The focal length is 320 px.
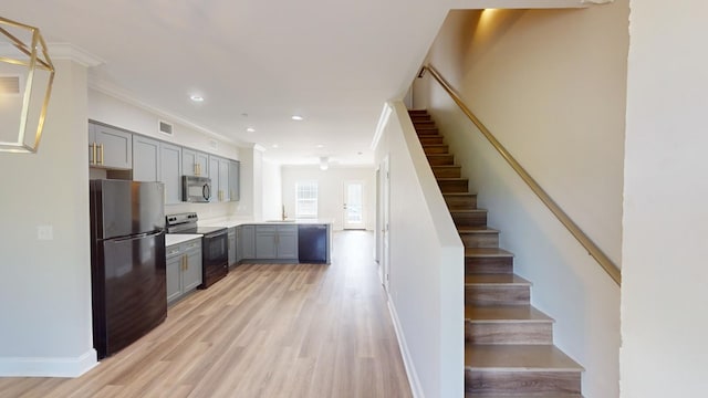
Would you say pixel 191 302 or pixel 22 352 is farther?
pixel 191 302

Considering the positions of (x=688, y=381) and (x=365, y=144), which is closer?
(x=688, y=381)

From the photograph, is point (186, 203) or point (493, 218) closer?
point (493, 218)

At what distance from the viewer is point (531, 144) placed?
2.42m

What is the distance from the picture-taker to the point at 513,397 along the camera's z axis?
1922mm

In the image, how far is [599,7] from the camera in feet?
5.79

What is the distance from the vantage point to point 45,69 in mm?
850

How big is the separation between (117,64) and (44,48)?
230 cm

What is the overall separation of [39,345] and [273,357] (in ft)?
6.16

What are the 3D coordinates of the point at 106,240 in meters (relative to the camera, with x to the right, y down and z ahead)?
(-2.15, 0.36, 2.76)

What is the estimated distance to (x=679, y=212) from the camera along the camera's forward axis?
423mm

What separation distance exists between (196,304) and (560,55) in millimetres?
4592

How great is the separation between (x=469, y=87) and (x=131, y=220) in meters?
3.77

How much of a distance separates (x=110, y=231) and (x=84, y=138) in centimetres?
81

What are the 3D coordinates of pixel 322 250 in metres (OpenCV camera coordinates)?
(-0.64, 1.04, 6.42)

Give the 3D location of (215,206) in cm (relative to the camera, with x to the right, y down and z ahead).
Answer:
(-277, 14, 632)

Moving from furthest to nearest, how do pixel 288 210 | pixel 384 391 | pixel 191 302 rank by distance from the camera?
pixel 288 210 > pixel 191 302 > pixel 384 391

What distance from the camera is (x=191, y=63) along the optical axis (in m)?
2.64

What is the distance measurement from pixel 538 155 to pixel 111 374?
377 centimetres

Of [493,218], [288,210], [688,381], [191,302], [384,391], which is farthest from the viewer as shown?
[288,210]

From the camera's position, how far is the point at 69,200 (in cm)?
255

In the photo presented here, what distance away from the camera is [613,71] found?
5.48 feet

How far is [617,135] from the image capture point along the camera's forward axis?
1646 mm
